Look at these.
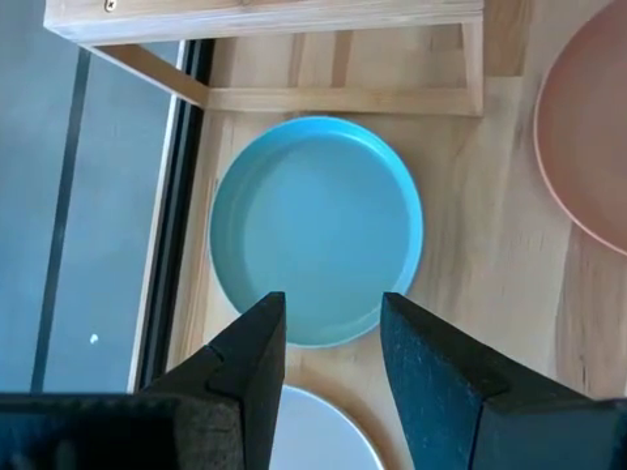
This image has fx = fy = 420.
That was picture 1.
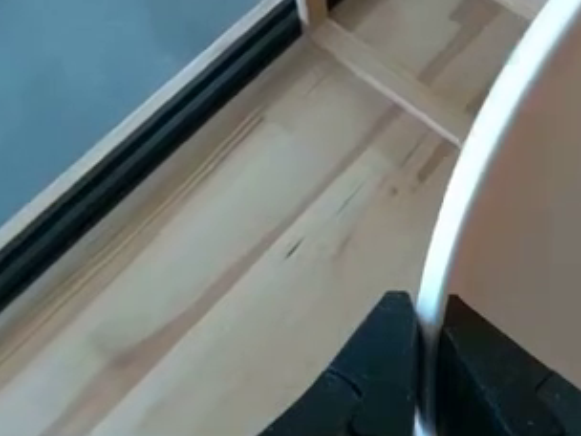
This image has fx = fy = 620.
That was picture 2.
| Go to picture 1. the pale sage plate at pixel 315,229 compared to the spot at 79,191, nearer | pale sage plate at pixel 315,229 |
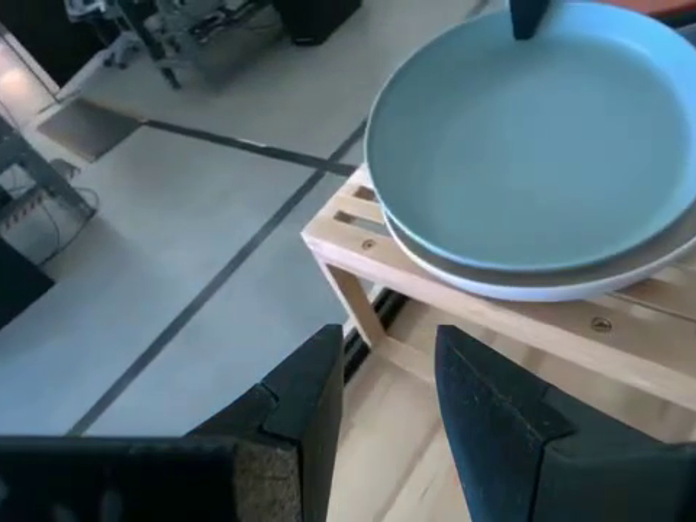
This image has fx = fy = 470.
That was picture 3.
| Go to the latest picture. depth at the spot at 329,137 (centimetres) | 245.2 |
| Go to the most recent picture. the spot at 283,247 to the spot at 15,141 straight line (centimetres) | 160.6 |
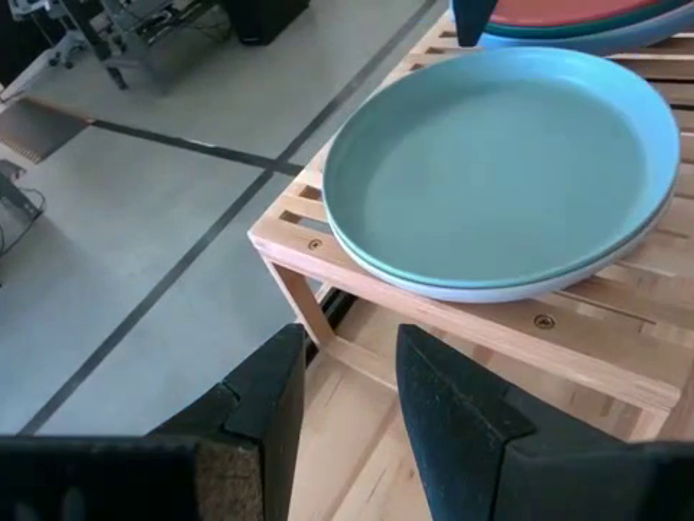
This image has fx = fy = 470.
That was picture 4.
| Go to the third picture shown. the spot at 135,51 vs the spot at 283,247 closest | spot at 283,247 |
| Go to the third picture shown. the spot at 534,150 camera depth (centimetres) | 27.3 |
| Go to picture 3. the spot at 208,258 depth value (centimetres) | 208.8 |
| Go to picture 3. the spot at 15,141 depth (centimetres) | 241.0 |
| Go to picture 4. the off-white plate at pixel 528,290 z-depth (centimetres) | 21.4 |
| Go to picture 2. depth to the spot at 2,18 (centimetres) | 165.2 |
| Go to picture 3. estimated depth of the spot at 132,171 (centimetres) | 294.0 |
